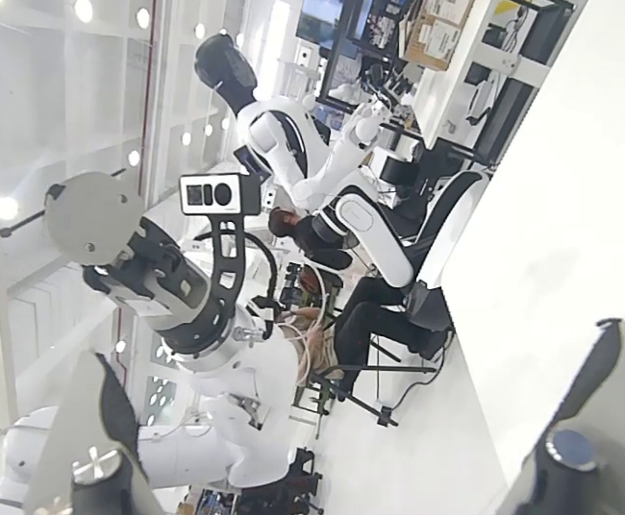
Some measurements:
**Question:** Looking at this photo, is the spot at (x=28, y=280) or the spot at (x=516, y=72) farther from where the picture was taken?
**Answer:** the spot at (x=28, y=280)

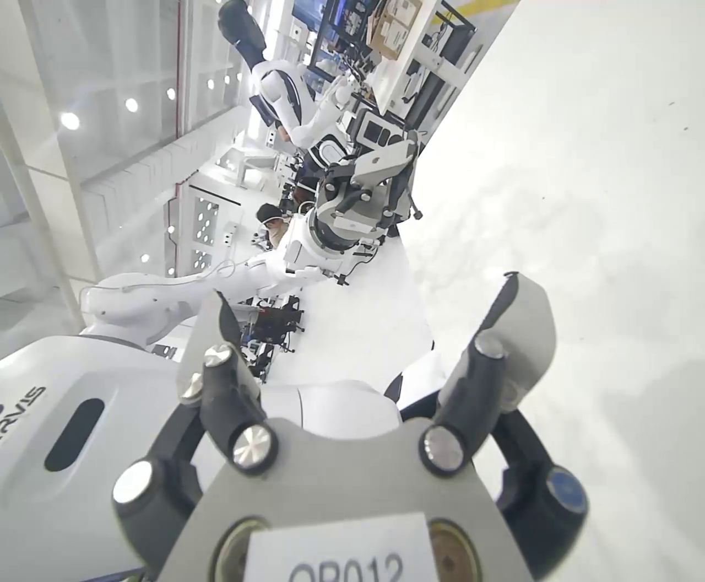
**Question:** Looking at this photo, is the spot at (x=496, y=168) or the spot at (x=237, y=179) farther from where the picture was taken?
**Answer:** the spot at (x=237, y=179)

